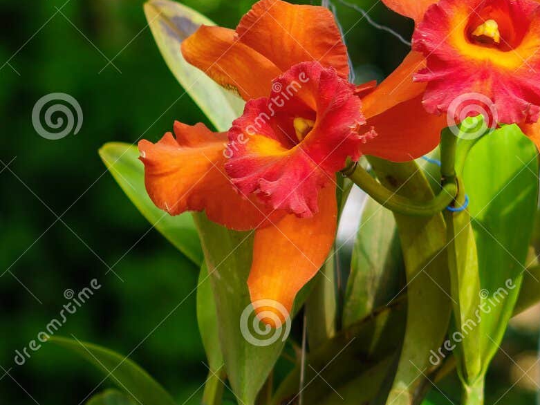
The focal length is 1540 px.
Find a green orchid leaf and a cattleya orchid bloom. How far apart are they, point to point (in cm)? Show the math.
Green orchid leaf: pixel (499, 222), depth ≈ 68.0 cm
Cattleya orchid bloom: pixel (503, 17), depth ≈ 60.3 cm
Gap in the image plane ≈ 8.0 cm
Depth gap = 68.0 - 60.3 = 7.7 cm
Total distance = √(gap in the image plane² + depth gap²) = √(8.0² + 7.7²) = 11.1 cm
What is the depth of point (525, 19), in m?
0.598
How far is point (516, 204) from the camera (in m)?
0.684
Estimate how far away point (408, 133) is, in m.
0.625
